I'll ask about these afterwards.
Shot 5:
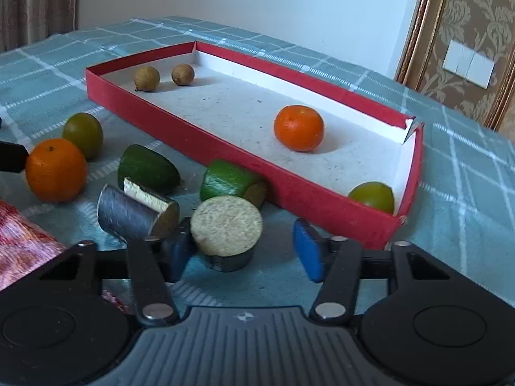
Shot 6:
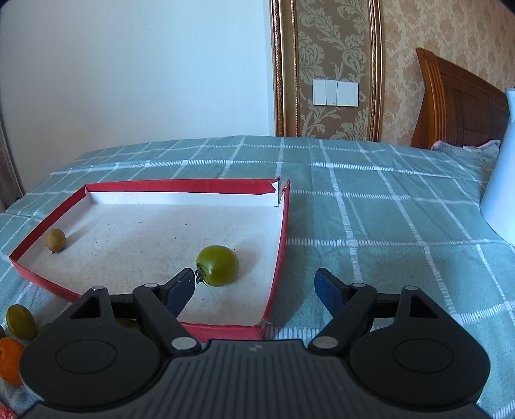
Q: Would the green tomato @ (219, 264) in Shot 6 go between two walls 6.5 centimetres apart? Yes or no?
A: Yes.
